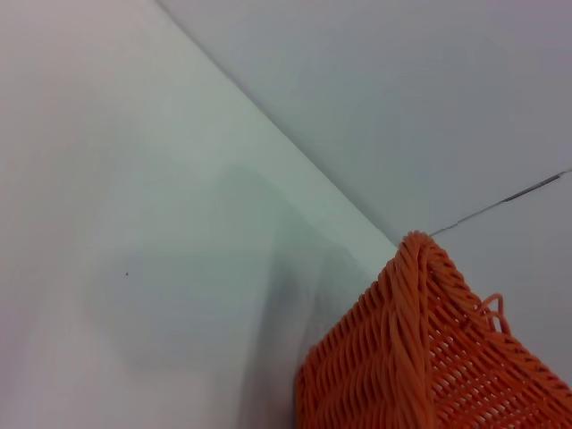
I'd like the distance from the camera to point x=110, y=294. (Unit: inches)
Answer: 9.3 inches
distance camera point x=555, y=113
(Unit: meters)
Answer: 0.391 meters
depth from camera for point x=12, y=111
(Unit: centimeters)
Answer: 24.9 centimeters
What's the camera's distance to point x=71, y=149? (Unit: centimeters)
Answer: 26.3 centimeters
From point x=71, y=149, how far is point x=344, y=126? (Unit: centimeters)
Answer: 22.4 centimeters
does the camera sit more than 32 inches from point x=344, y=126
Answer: no
